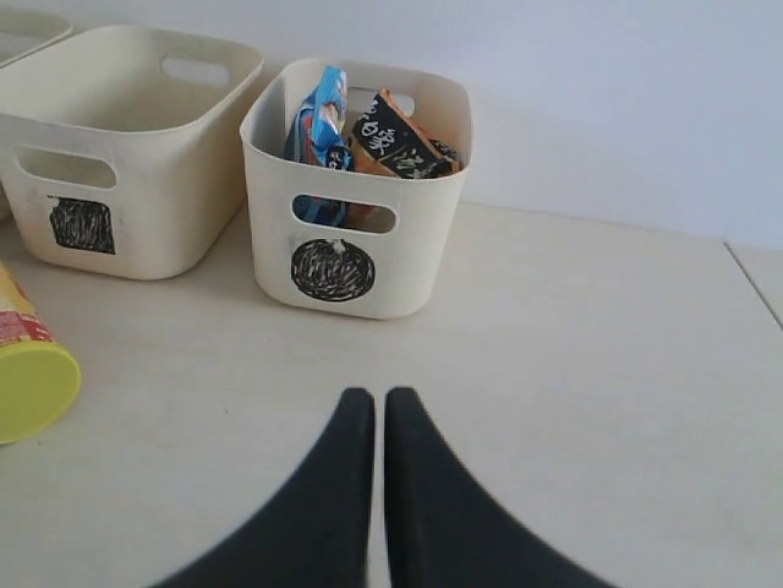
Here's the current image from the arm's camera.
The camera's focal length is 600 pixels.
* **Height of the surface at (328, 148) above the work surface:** 142 mm
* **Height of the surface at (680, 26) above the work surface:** 218 mm
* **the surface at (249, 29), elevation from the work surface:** 156 mm
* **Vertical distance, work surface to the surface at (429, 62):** 151 mm
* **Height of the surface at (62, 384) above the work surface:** 29 mm
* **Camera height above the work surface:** 335 mm
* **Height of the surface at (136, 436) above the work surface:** 0 mm
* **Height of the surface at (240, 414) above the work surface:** 0 mm
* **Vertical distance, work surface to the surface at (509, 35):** 188 mm
